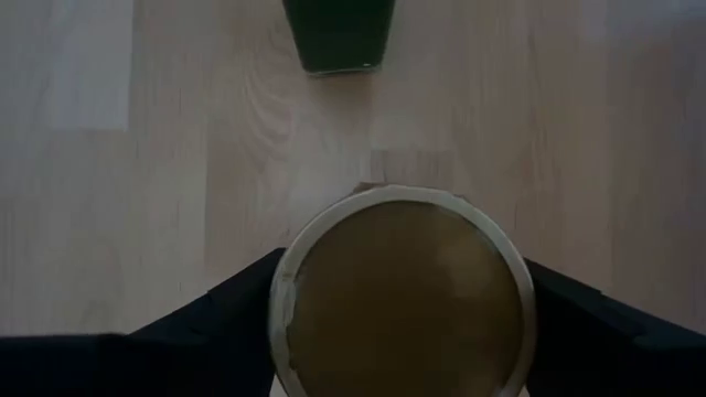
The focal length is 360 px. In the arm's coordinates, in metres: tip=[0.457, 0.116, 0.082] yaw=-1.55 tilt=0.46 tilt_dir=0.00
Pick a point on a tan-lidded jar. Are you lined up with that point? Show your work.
Tan-lidded jar: pixel (403, 292)
Going straight down, the gripper lands at: (390, 260)
Error right in the picture: about 0.000 m
Error up in the picture: about -0.005 m
Picture right, in the arm's axes = (cos(yaw), sin(yaw)) = (cos(-1.55), sin(-1.55)) = (0.021, -1.000)
Picture up, in the arm's axes = (-sin(yaw), cos(yaw)) = (1.000, 0.021)
Move = error right * picture right + error up * picture up = 0.000 * (0.021, -1.000) + (-0.005) * (1.000, 0.021) = (-0.005, 0.000) m
Goal = tip + move = (0.457, 0.116) + (-0.005, 0.000) = (0.452, 0.116) m
Distance to move = sqrt((-0.005)^2 + 0.000^2) = 0.005 m
Lined up (within 0.02 m)? 0.005 < 0.02, so yes
